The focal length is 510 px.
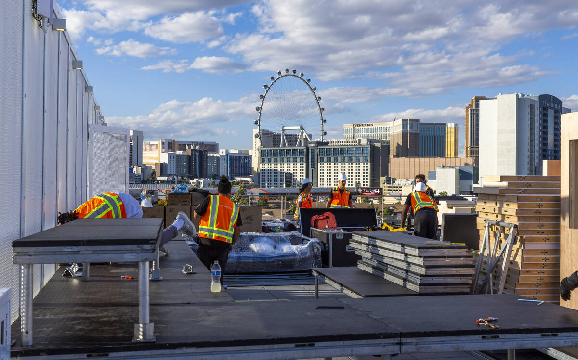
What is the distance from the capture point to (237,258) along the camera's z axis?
10.3 m

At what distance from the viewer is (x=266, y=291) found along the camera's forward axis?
361 inches

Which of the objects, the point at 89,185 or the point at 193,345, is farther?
the point at 89,185

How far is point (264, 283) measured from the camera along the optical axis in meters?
9.77

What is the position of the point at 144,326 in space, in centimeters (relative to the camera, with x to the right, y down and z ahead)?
(-77, 78, 271)

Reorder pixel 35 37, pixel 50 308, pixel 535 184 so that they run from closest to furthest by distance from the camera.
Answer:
pixel 50 308, pixel 35 37, pixel 535 184

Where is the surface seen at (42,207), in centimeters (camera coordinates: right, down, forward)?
(-284, 32, 584)

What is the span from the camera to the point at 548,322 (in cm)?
326

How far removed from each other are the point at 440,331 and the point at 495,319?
1.64ft

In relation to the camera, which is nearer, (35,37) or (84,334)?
(84,334)

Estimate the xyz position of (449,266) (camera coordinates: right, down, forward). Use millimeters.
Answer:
(1518, 822, 4785)

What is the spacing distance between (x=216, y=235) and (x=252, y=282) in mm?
3081

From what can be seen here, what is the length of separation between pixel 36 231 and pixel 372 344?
167 inches

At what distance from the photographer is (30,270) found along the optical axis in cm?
279

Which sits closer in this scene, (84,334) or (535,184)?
(84,334)

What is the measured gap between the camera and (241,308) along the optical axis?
348cm

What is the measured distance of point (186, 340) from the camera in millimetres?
2709

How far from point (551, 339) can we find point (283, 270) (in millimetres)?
7689

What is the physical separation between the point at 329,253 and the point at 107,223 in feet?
22.7

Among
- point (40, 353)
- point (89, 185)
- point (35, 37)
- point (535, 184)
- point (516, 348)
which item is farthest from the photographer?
point (89, 185)

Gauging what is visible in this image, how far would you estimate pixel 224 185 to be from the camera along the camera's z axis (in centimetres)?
720

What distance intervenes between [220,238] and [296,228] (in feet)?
21.5

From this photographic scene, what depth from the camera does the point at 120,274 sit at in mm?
5387
